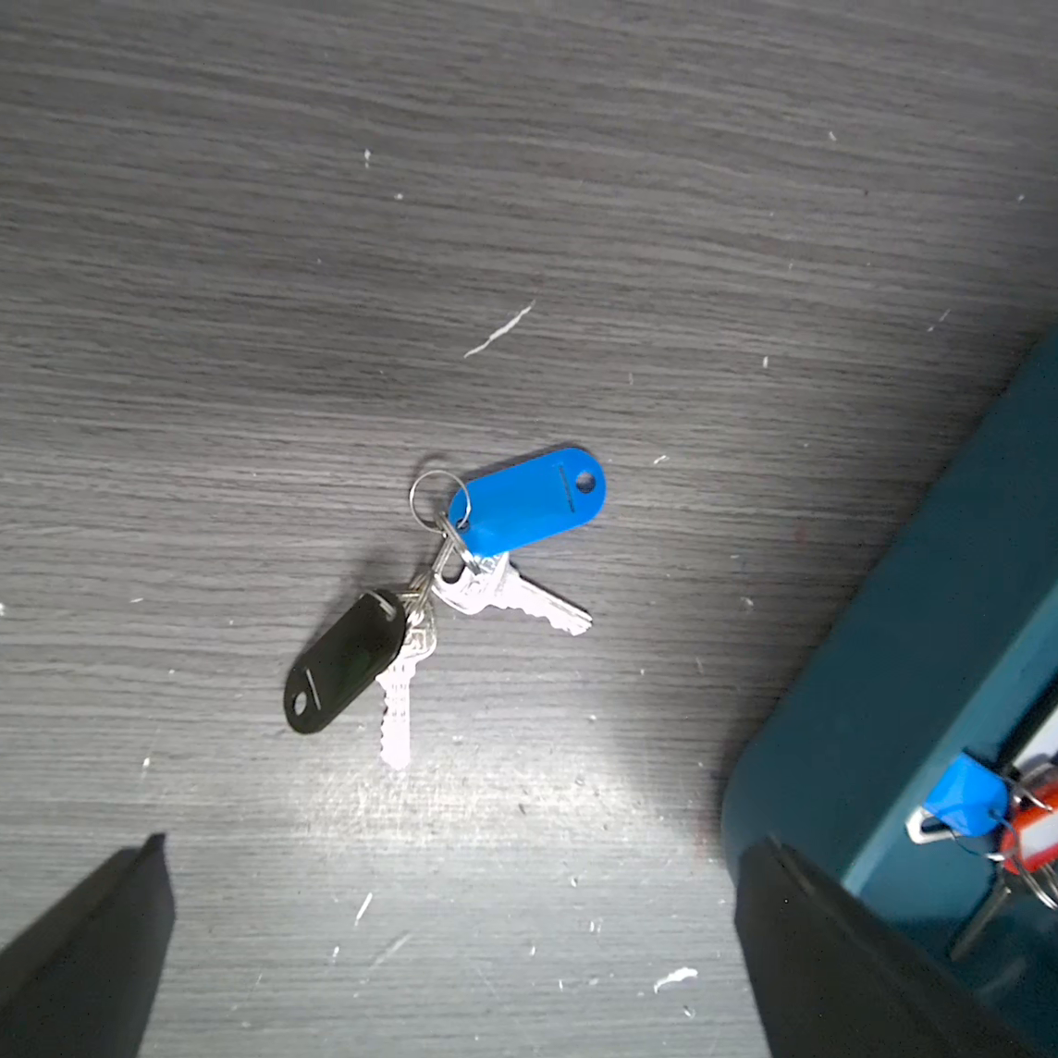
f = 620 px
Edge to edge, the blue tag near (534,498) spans 2 centimeters.
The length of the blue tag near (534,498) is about 5 centimeters.
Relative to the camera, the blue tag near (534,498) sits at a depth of 18 centimeters.
